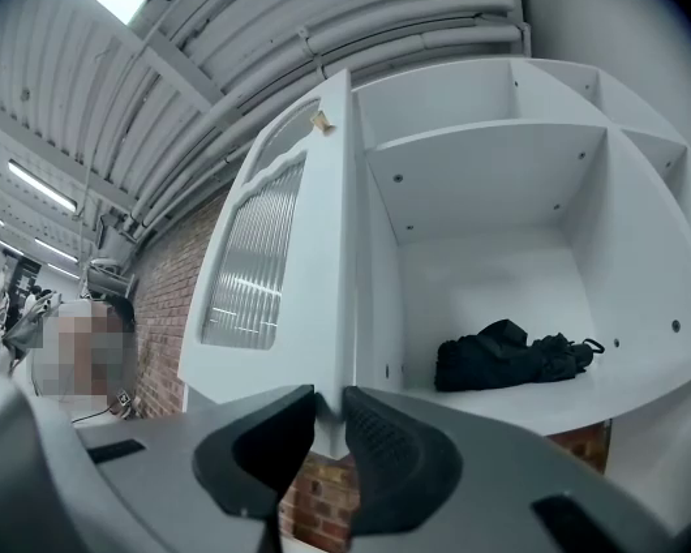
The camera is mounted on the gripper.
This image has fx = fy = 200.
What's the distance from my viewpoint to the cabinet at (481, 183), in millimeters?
approximately 276 mm
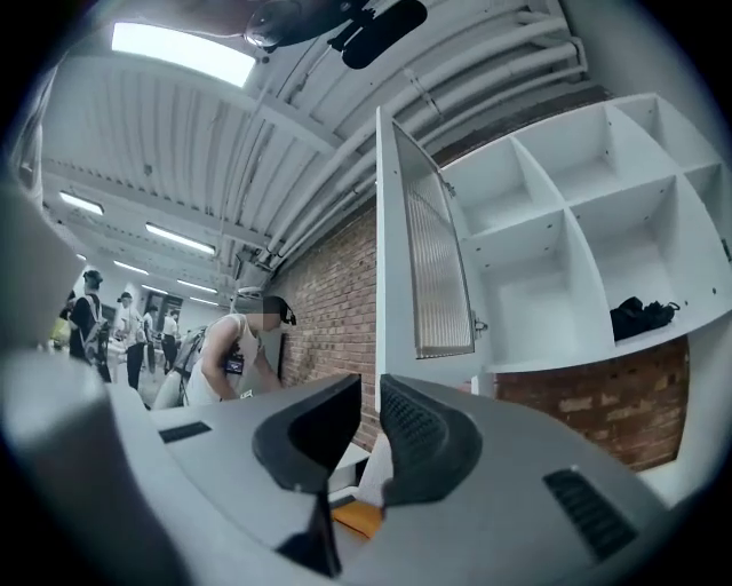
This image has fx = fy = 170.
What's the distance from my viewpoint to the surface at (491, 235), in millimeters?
approximately 364 mm
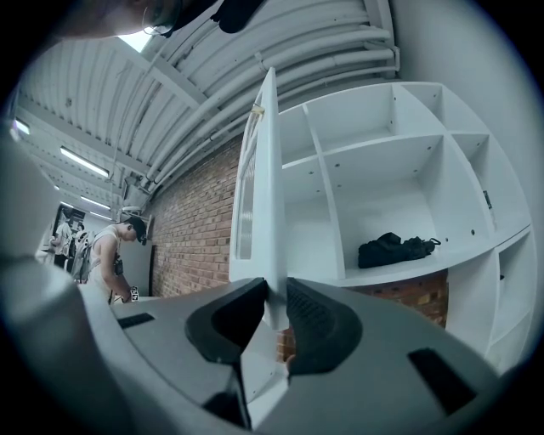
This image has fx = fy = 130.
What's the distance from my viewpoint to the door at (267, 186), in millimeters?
approximately 134 mm
